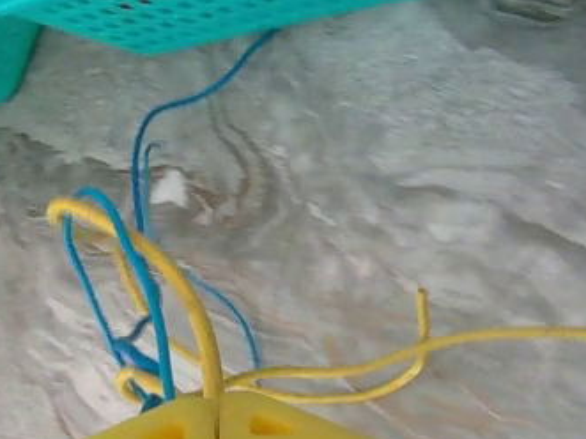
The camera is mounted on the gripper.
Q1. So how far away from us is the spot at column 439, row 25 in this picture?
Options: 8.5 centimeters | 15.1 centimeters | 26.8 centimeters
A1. 26.8 centimeters

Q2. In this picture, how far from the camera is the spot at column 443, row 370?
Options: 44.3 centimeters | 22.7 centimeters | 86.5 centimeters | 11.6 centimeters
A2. 22.7 centimeters

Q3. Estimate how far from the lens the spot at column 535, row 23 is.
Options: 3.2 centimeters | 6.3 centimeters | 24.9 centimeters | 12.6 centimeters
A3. 24.9 centimeters

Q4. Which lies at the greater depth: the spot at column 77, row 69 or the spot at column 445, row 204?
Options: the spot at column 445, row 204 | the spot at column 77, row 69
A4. the spot at column 77, row 69

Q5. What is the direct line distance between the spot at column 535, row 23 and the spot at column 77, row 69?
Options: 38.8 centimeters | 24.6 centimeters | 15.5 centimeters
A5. 24.6 centimeters

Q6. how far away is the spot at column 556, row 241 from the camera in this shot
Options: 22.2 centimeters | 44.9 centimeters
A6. 22.2 centimeters

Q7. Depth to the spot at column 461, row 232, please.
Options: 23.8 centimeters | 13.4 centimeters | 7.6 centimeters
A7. 23.8 centimeters

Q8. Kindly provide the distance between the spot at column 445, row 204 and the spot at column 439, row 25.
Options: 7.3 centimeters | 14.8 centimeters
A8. 7.3 centimeters

